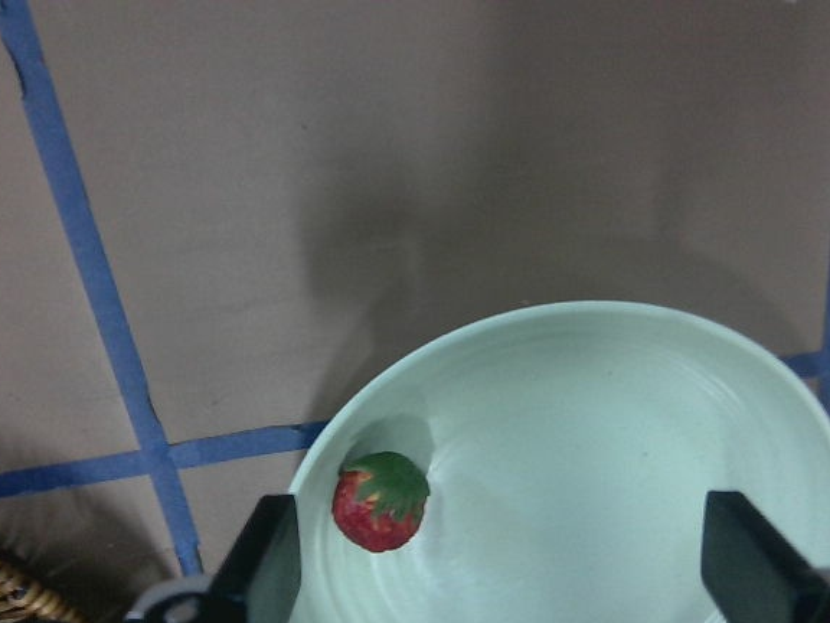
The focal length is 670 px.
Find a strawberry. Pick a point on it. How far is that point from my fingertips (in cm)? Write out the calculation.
Where the fingertips would meet: at (499, 507), depth ≈ 15.9 cm
Strawberry: at (379, 496), depth ≈ 21.2 cm
Ahead = object depth − fingertip depth = 21.2 − 15.9 = 5.3 cm
Right of the fingertips ≈ -3.4 cm
Down from the fingertips ≈ 0.9 cm
Distance = √(ahead² + right² + down²) = √(5.3² + (-3.4)² + 0.9²) = 6.4 cm
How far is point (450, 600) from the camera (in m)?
0.255
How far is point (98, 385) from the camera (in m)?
0.226
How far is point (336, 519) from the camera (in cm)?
21.9
